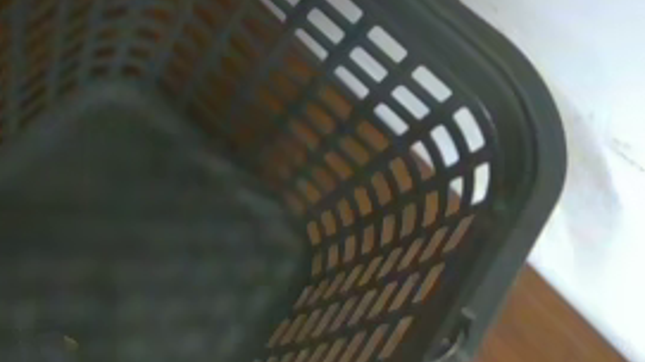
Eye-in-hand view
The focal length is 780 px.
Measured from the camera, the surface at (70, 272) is 536 millimeters away.
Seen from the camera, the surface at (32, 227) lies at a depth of 536 millimeters.
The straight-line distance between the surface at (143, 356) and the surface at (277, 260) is 123 millimeters.
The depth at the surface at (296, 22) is 473 millimeters.
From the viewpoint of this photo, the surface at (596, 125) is 603 millimeters away.
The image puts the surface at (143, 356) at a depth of 538 millimeters.
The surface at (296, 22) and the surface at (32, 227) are 234 millimeters apart.
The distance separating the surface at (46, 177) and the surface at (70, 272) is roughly 72 millimeters.
